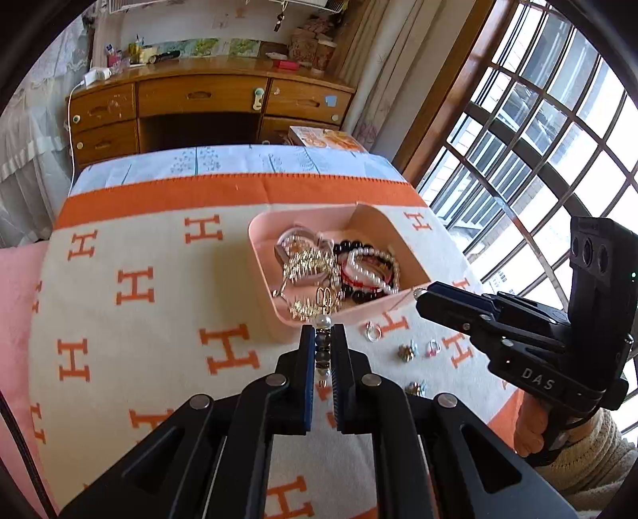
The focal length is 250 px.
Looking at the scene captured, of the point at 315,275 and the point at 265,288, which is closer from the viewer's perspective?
the point at 265,288

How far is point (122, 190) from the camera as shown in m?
0.265

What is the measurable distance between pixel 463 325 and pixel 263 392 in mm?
122

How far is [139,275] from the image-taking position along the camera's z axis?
8.35 inches

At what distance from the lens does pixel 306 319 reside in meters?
0.236

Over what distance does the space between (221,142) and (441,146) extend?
35.84 inches

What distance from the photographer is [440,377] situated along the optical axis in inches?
9.56

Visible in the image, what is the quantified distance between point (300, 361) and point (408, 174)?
957 mm

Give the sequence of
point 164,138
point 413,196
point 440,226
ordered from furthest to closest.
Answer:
point 164,138 → point 413,196 → point 440,226

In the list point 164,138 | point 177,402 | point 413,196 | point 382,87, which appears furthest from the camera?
point 164,138

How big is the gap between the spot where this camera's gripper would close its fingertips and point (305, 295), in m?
0.127

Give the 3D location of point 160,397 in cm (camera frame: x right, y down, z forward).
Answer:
(-13.5, 10.8, 15.8)

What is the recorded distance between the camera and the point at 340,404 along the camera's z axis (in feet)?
0.233

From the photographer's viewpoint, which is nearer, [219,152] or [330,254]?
[330,254]

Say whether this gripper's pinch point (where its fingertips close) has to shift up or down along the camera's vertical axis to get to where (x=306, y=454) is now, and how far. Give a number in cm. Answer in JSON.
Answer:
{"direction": "down", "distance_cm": 12.1}

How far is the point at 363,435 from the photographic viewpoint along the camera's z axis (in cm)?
18.8

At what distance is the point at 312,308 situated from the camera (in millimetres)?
244

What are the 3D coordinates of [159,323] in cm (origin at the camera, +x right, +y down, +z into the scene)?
(-15.0, 5.0, 19.4)

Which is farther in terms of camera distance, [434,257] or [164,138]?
[164,138]

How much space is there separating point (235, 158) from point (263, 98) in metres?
0.570

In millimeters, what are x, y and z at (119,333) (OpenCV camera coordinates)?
(-189, 60, 173)

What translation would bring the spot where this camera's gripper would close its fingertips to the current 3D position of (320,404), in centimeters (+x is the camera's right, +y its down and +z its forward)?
(0.3, 8.5, 6.6)

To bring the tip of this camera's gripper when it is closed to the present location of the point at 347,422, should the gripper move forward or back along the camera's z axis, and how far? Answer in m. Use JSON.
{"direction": "back", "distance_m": 0.066}

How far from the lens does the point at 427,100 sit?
25.86 inches

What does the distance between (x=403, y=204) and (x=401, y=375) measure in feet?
1.029

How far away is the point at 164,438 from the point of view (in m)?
0.048

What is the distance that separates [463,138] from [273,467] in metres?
1.055
